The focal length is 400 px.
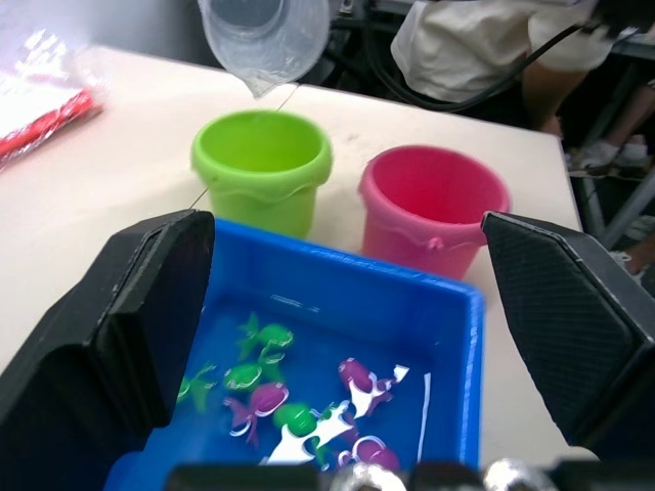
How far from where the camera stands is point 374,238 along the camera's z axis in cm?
32.2

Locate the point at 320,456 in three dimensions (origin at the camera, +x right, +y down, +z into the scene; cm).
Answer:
(-0.4, 12.3, 23.0)

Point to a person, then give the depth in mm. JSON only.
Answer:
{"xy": [482, 51], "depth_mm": 816}

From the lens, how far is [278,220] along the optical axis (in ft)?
1.107

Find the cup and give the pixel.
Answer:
[263, 37]

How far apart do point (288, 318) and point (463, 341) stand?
0.129 m

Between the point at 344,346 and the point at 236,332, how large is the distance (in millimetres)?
80

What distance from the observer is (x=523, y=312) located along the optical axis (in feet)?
0.268

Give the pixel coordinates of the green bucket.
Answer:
(261, 164)

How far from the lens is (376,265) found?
0.862ft

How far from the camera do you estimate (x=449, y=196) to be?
0.367 metres

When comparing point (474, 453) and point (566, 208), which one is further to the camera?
point (566, 208)

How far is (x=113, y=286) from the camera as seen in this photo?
61 millimetres

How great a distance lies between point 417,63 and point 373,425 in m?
0.827

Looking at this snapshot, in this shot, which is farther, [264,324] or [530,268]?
[264,324]

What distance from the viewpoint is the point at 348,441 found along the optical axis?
240 mm

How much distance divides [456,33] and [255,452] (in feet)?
2.799

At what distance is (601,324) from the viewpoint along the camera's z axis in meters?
0.061

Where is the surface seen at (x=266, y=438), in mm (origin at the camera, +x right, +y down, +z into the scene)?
(-37, 118, 242)

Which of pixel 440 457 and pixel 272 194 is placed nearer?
pixel 440 457
